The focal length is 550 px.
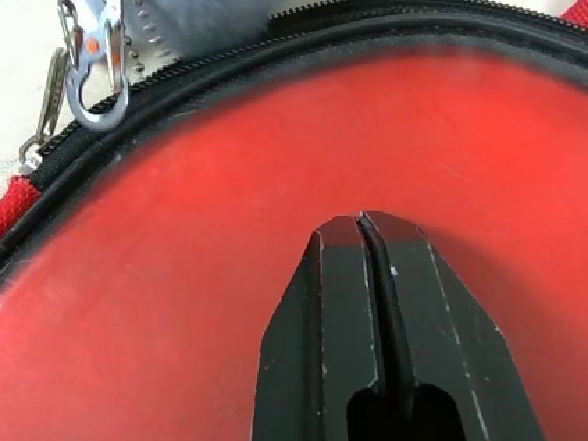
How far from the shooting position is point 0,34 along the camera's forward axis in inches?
6.21

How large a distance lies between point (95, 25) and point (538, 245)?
0.097m

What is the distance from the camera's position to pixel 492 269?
0.102 metres

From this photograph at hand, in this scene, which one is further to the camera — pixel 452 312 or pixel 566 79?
pixel 566 79

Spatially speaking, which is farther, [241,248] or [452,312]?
[241,248]

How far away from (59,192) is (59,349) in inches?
1.24

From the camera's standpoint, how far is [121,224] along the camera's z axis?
110mm

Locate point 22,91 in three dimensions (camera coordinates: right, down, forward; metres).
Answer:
(-0.075, -0.036, 0.149)

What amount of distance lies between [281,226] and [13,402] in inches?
2.28

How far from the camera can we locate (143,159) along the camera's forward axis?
4.47 inches

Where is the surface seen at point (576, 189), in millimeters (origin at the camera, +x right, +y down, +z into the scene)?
(55, -6, 105)

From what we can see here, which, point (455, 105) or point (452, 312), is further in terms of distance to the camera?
point (455, 105)

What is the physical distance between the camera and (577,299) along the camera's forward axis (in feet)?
0.324

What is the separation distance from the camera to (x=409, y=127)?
112 mm

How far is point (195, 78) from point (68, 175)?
1.30 inches

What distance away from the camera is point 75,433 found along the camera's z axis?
0.097 metres

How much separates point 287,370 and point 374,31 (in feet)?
0.268

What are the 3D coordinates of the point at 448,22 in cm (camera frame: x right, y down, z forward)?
(3.4, -4.3, 11.7)

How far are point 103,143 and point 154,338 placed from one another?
0.042m

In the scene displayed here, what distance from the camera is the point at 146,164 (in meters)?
0.113

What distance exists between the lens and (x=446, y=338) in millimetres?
67
